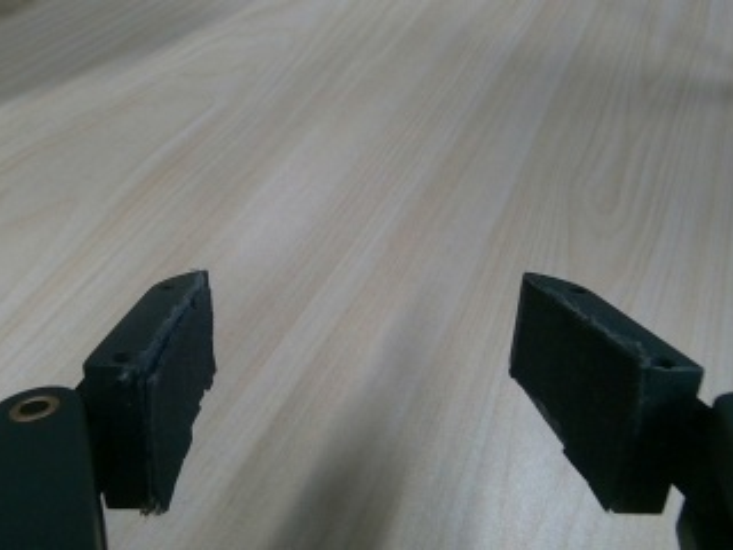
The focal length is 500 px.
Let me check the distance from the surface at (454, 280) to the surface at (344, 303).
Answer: 4.0 centimetres
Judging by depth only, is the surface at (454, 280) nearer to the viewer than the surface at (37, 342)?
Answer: no
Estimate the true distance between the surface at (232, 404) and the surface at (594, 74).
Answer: 24.5 centimetres
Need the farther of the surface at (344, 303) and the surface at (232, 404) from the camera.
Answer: the surface at (344, 303)
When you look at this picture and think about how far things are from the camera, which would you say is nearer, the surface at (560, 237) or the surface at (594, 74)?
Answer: the surface at (560, 237)
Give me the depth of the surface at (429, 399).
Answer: 14.7 centimetres
